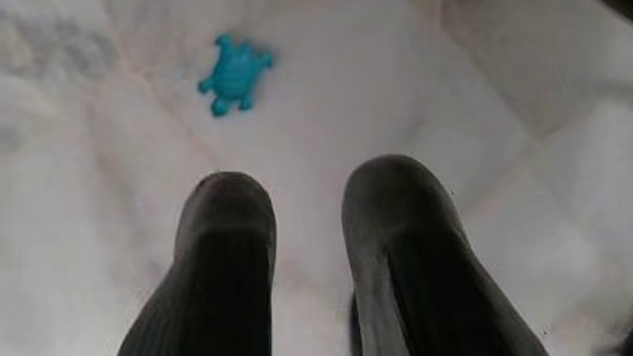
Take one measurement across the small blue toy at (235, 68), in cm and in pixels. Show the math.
Physical size ≈ 9.2 cm
Endpoints: (213, 113), (249, 42)
Apparent size = √((249 − 213)² + (113 − 42)²) = 80 px
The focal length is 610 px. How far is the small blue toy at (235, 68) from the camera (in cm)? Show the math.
Depth = focal length × physical size / apparent size = 610 × 9.2 / 80 = 70.2 cm
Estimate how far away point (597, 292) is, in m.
0.635
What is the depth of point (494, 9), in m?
0.662
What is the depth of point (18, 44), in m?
0.762
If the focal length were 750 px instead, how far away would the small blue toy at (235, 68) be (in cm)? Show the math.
Depth = focal length × physical size / apparent size = 750 × 9.2 / 80 = 86.2 cm
